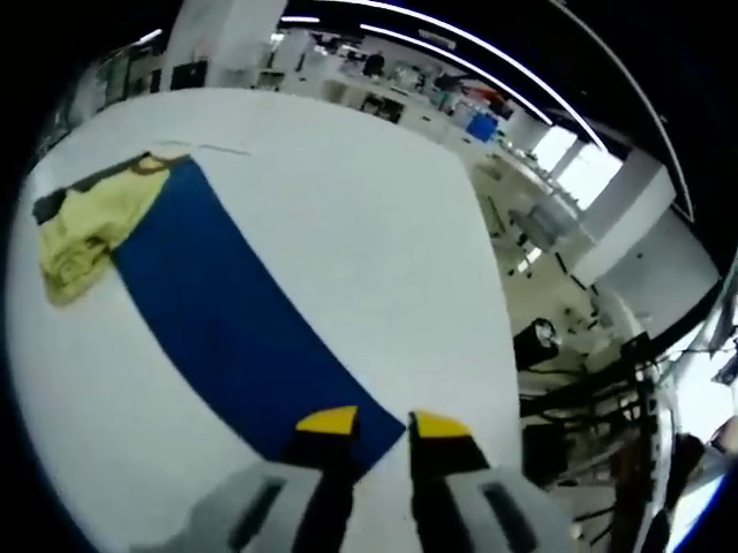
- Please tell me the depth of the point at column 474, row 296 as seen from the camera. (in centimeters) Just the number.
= 29.2
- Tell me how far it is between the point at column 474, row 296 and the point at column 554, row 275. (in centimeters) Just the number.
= 300.9
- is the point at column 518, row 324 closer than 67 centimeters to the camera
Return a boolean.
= False
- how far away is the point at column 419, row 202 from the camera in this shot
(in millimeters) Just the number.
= 387
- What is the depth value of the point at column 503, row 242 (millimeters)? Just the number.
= 2200
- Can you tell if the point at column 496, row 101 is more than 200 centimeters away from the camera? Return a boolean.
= True
